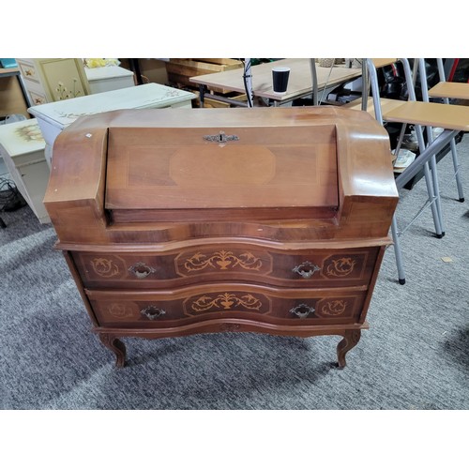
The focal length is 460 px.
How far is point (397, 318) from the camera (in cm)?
183.4
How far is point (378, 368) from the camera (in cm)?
164.9
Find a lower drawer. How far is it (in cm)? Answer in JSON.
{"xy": [226, 307], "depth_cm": 143.0}
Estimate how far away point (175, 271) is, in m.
1.295
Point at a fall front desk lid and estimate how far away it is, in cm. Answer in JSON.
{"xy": [221, 168], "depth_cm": 124.4}
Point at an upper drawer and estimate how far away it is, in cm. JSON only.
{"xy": [227, 267], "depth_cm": 131.8}
